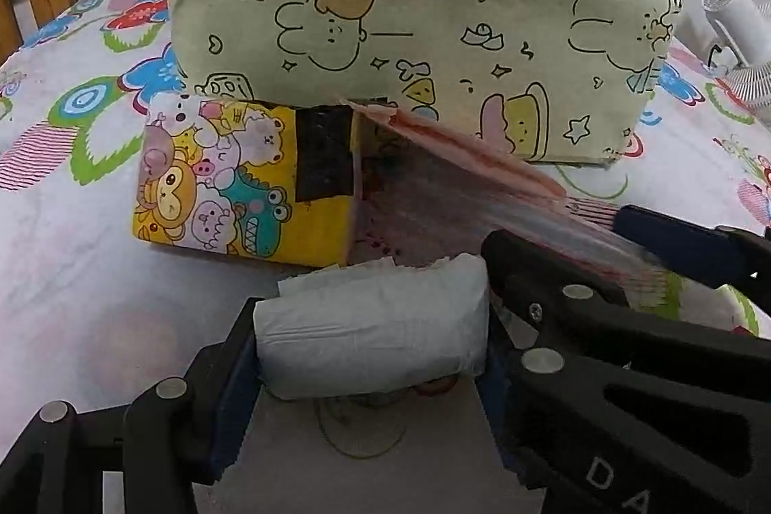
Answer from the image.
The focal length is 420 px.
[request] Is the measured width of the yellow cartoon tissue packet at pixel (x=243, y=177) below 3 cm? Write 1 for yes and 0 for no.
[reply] 0
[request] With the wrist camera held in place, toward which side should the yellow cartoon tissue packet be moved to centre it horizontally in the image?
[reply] right
